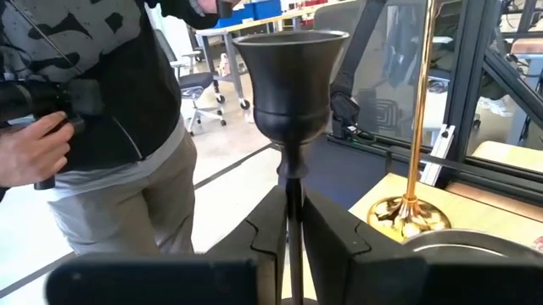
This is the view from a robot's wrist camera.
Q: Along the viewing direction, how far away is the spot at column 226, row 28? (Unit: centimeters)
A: 310.0 centimeters
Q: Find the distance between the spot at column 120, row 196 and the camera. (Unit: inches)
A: 23.0 inches
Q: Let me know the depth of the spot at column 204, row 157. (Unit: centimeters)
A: 257.8 centimeters
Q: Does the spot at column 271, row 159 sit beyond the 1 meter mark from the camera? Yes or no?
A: Yes
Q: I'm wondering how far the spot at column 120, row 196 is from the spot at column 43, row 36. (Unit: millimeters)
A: 331 millimeters
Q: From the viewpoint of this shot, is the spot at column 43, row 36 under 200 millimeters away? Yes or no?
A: No
